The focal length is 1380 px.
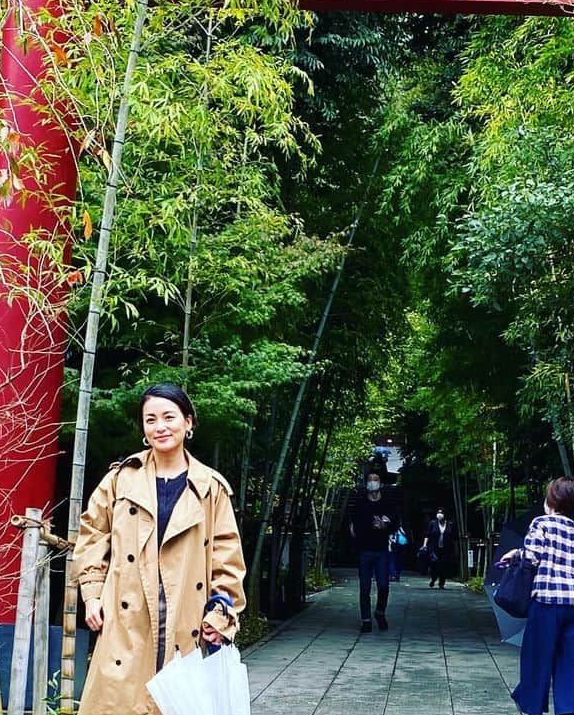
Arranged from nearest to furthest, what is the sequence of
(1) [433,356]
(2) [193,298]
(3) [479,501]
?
(2) [193,298] → (1) [433,356] → (3) [479,501]

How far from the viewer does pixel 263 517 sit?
12.9 metres

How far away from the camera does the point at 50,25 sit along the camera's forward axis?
6382mm

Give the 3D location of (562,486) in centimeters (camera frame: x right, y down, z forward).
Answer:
(139, 65, 692)

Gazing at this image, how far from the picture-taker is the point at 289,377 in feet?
30.3

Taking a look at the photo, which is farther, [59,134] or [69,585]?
[59,134]

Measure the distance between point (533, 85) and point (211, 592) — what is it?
675 centimetres

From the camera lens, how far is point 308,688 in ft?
27.9

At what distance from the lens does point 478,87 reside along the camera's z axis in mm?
10965

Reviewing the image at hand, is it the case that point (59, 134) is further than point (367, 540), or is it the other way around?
point (367, 540)

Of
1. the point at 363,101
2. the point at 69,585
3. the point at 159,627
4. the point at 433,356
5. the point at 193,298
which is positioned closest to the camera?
the point at 159,627

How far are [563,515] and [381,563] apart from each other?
250 inches

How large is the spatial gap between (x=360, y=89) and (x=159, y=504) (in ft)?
28.5

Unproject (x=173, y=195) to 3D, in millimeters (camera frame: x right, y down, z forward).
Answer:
(-666, -951, 8150)

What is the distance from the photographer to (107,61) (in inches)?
232

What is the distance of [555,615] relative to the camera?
6822 millimetres

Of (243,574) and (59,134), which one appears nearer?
(243,574)

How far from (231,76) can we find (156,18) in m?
0.43

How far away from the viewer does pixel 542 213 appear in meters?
7.58

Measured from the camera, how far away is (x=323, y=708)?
24.8 feet

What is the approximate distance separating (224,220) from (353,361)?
5.10 metres

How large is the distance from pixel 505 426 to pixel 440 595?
6.61m

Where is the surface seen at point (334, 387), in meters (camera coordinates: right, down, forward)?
(0.53, 0.33, 15.28)
